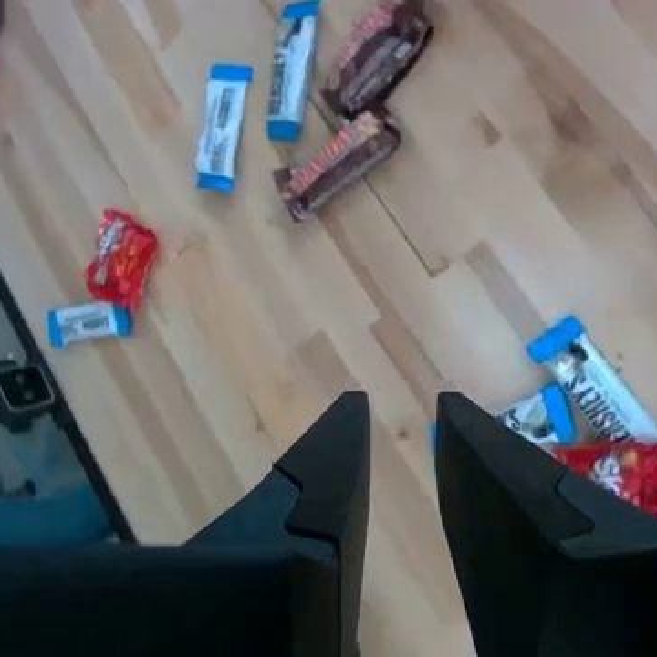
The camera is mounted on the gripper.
[request] Which way should a wrist camera swing, left or right, to re-center its view from the dark brown candy bar at (367, 139) to the red pack at (128, 243)? Format: JSON
[reply] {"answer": "left"}
[request] From the camera's point of view, which way should the gripper move to reach the red pack at (128, 243), left or right? Format: JSON
[reply] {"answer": "left"}
